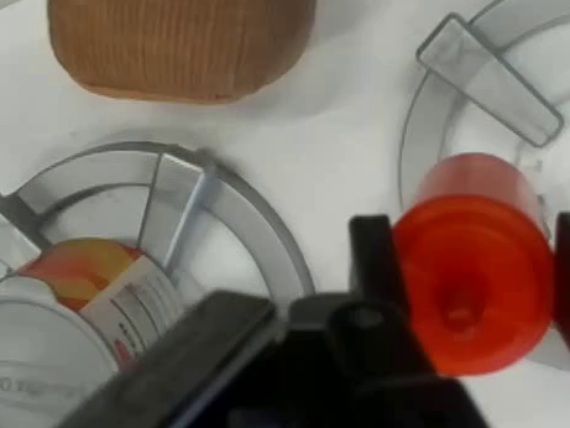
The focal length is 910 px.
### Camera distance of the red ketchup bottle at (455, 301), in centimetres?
17.1

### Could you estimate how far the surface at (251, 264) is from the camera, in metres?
0.323

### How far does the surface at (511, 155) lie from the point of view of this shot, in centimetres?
29.1

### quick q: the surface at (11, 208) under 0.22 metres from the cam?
nope

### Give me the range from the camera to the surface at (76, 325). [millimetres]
260

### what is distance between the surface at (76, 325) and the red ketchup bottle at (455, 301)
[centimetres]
12.9

